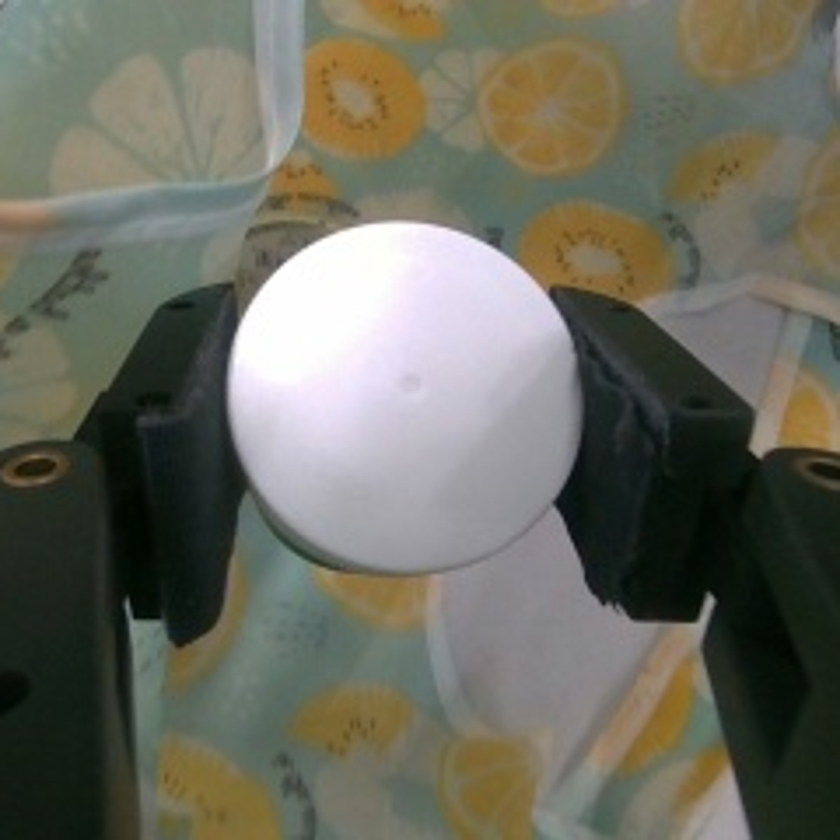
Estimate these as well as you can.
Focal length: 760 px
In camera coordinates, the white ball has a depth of 0.08 metres.
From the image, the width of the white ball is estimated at 0.04 metres.
